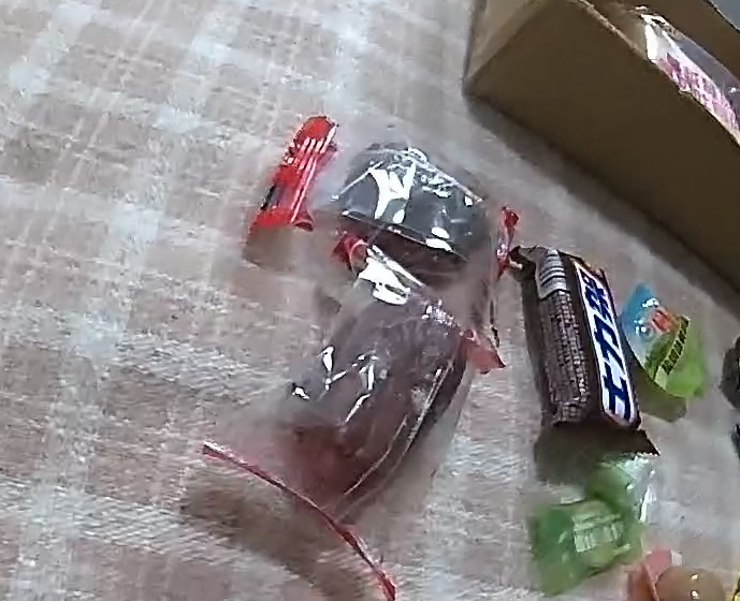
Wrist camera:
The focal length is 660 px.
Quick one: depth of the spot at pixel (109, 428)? It's about 5 in away.
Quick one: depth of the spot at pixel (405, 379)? It's about 6 in away.
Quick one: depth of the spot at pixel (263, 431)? It's about 6 in away.
